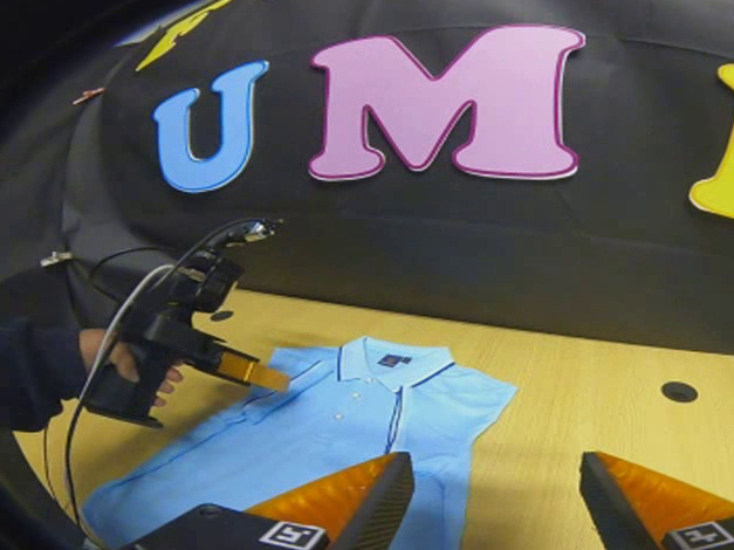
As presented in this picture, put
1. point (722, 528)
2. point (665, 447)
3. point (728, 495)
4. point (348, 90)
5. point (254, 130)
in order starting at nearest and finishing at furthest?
point (722, 528)
point (728, 495)
point (665, 447)
point (348, 90)
point (254, 130)

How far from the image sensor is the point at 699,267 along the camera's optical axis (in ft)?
1.104

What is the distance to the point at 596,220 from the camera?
0.399m

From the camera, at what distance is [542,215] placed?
1.441ft

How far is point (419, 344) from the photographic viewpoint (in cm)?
58.9

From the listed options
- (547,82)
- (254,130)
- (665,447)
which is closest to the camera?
(665,447)

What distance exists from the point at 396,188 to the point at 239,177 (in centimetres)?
37.9

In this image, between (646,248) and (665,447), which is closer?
(665,447)

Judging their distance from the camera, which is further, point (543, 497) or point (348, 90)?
point (348, 90)

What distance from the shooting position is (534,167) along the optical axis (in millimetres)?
407

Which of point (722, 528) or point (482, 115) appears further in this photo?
point (482, 115)

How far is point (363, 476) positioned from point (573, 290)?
0.489 meters

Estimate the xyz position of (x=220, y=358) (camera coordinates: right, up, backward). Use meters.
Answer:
(-0.185, -0.097, -0.381)

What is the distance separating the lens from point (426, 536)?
23.9 cm

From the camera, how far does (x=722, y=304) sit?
1.094ft

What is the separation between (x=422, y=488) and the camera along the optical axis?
29.9 centimetres

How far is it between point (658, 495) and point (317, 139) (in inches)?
24.38

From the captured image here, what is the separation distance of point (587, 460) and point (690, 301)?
1.568ft

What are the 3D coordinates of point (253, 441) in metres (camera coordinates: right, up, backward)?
(-0.175, -0.230, -0.404)

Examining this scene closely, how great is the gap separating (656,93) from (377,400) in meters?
0.594

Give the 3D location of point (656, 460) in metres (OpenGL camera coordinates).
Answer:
(0.306, -0.233, -0.240)

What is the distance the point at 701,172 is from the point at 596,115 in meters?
0.163

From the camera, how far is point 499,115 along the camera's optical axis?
39.0 cm
